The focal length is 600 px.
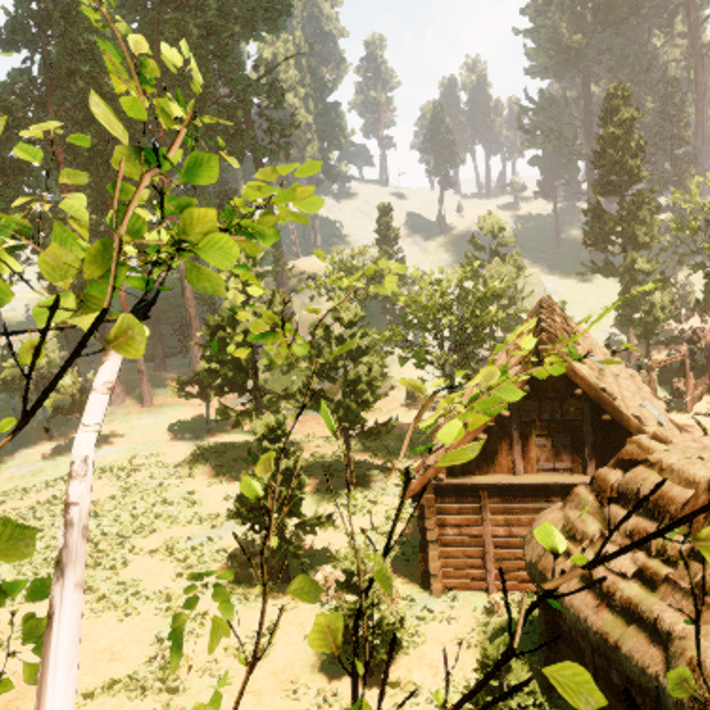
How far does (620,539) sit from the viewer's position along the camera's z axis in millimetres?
11923

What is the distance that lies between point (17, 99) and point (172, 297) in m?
30.9

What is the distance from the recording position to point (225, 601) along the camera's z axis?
228 inches

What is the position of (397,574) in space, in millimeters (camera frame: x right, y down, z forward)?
(1526, 7595, 20902)

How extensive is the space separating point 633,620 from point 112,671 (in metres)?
14.7

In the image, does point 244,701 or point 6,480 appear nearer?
point 244,701

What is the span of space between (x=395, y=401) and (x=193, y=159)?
136 feet

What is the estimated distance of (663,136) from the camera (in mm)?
76759

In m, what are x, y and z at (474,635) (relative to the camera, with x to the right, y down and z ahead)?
(3.48, 8.04, 17.24)

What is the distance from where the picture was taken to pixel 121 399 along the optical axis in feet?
164

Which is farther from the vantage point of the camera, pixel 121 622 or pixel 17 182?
pixel 17 182

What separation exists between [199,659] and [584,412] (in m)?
13.4

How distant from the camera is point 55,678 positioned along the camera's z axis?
7.80 feet

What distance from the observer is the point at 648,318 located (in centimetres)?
4165

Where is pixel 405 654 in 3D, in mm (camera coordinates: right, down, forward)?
(1455, 8413, 17034)

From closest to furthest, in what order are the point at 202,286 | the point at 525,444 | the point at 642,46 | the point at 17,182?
the point at 202,286 < the point at 525,444 < the point at 17,182 < the point at 642,46

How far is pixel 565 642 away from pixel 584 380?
6782 millimetres

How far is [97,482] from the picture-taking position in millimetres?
32507

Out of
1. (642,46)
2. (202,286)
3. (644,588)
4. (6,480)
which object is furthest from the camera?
(642,46)

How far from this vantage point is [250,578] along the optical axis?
21.8m

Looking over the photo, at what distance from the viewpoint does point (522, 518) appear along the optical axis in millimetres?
18183

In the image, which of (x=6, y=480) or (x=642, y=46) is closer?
(x=6, y=480)

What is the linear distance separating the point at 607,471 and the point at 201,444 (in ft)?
94.6
